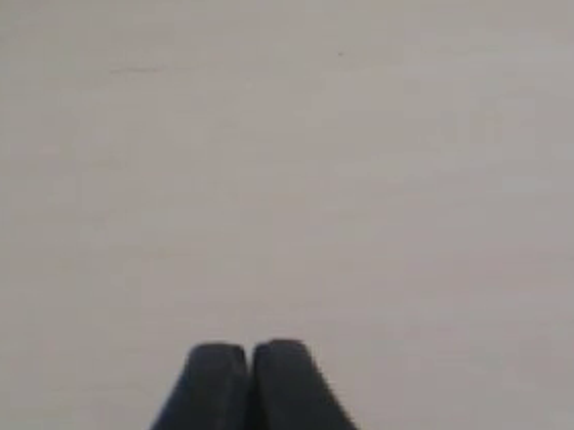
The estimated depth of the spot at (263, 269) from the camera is 0.421 meters.
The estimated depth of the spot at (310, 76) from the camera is 0.548 meters.
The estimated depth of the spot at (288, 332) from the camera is 0.392 meters.
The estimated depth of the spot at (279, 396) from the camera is 0.102 meters.
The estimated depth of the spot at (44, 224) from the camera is 0.453 meters.
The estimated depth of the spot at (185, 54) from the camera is 0.577 meters.
